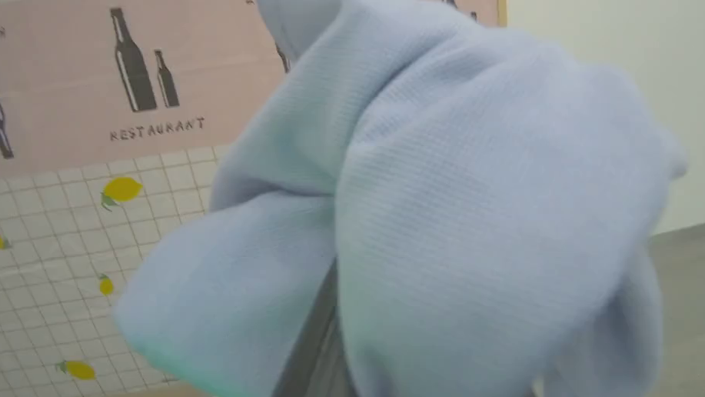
Compute the depth of the pink restaurant poster seen at x=51, y=69 in camera coordinates. Use millimetres. Roughly is fine. Tell me briefly.
Looks like 674 mm.

If I'm looking through this camera, how far away is point x=101, y=121? Use millimetres. Roughly is fine. Tell me briefly.
The camera is 714 mm from point x=101, y=121.

I'd like the distance from the camera to point x=143, y=5. Use millimetres. Roughly is fine. Tell me briefly.
Maybe 647 mm.

